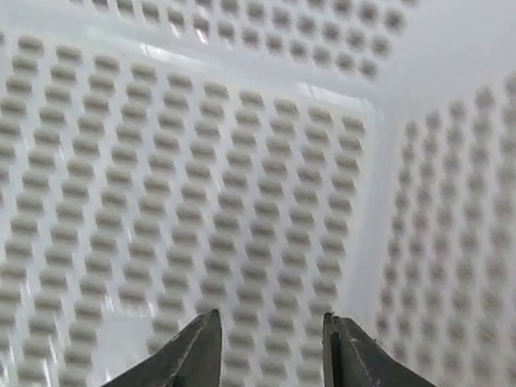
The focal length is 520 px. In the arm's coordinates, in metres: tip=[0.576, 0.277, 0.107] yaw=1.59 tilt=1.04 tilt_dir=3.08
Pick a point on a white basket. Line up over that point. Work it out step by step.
White basket: pixel (117, 141)
Where the gripper would land: (252, 336)
Gap right in the image ≈ -0.058 m
Gap up in the image ≈ 0.079 m
Image right, in the arm's axes = (cos(yaw), sin(yaw)) = (cos(1.59), sin(1.59)) = (-0.019, 1.000)
Image up, in the arm's axes = (-sin(yaw), cos(yaw)) = (-1.000, -0.019)
Move = gap right × image right + gap up × image up = -0.058 × (-0.019, 1.000) + 0.079 × (-1.000, -0.019) = (-0.078, -0.060) m
New position = tip + move = (0.576, 0.277) + (-0.078, -0.060) = (0.498, 0.217) m
Length of the move = √((-0.078)² + (-0.060)²) = 0.098 m
Lined up to begin with (within 0.02 m)? 0.098 ≥ 0.02, so no
